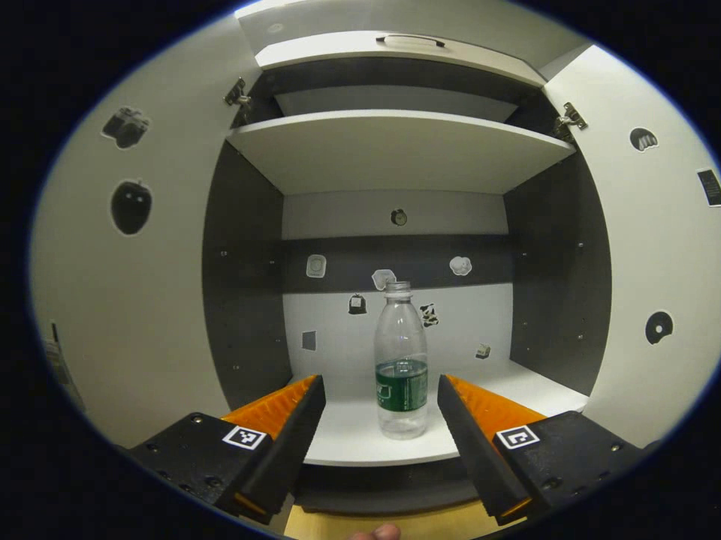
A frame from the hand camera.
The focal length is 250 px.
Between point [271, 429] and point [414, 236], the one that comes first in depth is point [271, 429].
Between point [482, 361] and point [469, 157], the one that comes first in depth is point [469, 157].
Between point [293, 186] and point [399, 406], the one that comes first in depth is point [399, 406].
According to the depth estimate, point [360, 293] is 0.452 metres from the camera.
